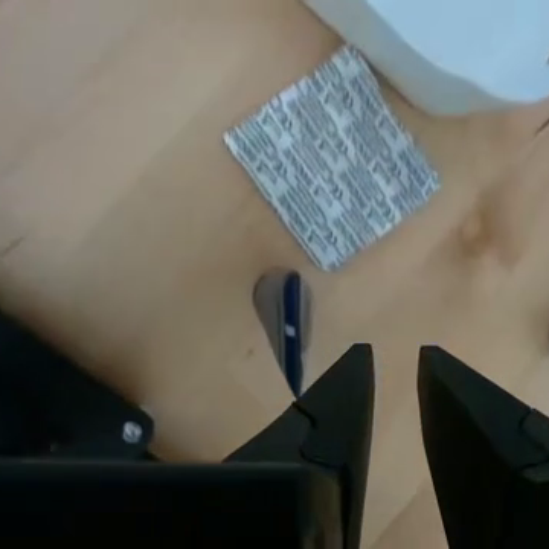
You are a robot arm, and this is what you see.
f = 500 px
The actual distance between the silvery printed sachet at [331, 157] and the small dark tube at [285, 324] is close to 91 mm.
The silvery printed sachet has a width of 80 mm.
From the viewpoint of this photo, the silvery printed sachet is 259 mm away.
